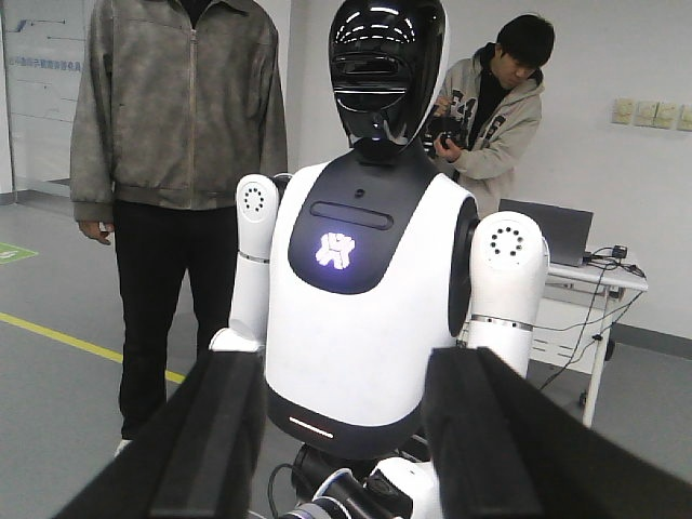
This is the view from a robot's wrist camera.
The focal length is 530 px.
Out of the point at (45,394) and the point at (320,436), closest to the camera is the point at (320,436).
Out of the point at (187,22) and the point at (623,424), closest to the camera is the point at (187,22).
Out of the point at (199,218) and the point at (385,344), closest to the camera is the point at (385,344).
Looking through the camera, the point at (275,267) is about 2.7 feet away.
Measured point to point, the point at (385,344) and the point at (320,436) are 0.6 feet apart.
